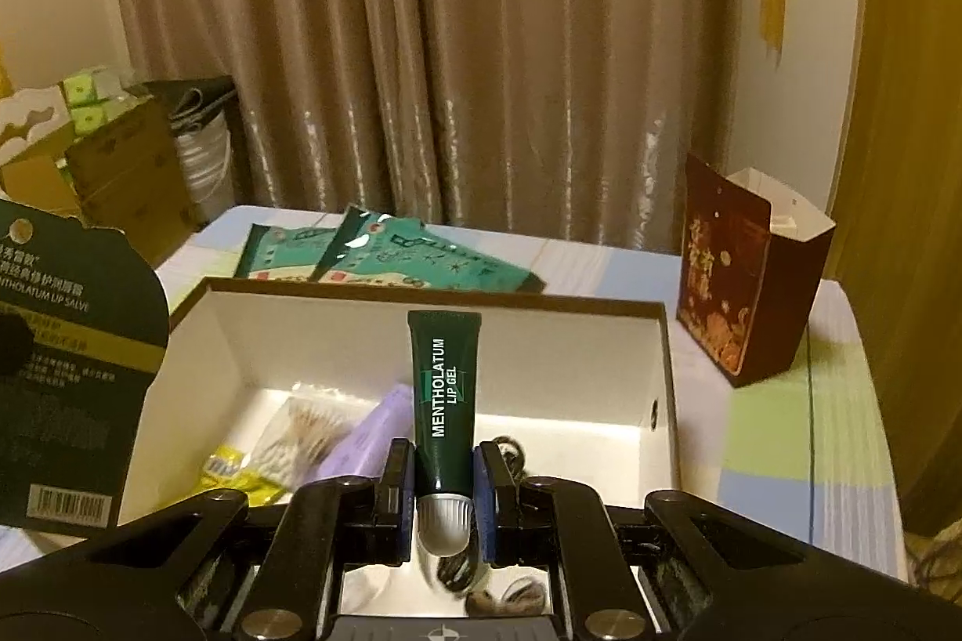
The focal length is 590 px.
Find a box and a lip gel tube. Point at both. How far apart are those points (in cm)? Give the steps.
Box: at (664, 385), depth ≈ 32.7 cm
Lip gel tube: at (445, 400), depth ≈ 13.6 cm
Gap across the image ≈ 13.3 cm
Depth gap = 32.7 − 13.6 = 19.1 cm
Total distance = √(gap across the image² + depth gap²) = √(13.3² + 19.1²) = 23.3 cm
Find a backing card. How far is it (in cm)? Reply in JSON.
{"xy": [30, 369], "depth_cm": 16.7}
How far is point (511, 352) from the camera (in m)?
0.412
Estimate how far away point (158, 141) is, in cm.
132.3
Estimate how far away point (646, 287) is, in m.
0.576
